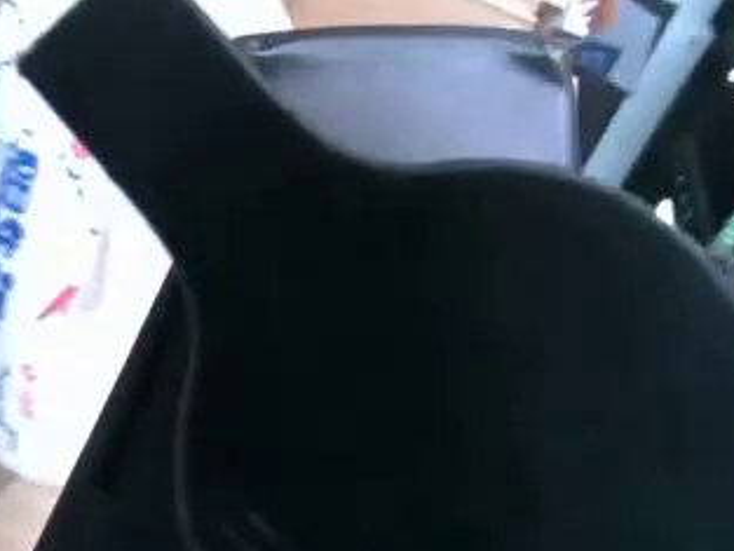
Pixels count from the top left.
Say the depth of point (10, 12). 34.5 centimeters
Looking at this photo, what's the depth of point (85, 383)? 42.5 centimeters
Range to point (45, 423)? 44.4 centimeters
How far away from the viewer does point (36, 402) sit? 42.9 centimeters
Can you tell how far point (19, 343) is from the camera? 39.6 centimeters
